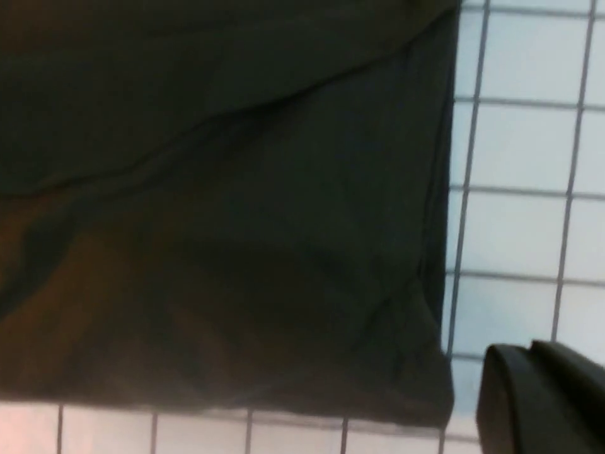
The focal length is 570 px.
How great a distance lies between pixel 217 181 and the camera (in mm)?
270

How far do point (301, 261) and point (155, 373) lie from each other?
0.090 meters

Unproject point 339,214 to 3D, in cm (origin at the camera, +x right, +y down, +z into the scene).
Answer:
(1.7, -0.6, 26.7)

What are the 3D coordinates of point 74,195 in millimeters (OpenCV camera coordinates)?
(-108, -15, 275)

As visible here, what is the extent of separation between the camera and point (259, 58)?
0.261 m

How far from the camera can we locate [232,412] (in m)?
0.280

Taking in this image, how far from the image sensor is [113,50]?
266 mm

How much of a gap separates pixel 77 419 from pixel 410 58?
236mm

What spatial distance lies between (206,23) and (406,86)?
0.308ft

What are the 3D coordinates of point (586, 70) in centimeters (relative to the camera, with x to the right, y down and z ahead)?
(12.7, -7.0, 25.5)

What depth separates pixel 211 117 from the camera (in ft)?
0.873

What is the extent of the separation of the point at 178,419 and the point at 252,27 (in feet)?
0.622

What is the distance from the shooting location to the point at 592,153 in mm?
258

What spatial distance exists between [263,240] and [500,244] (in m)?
0.111

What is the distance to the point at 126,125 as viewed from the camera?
0.882 feet

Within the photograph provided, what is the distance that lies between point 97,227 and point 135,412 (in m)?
0.093

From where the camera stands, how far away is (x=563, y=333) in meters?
0.266

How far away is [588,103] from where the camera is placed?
256 mm
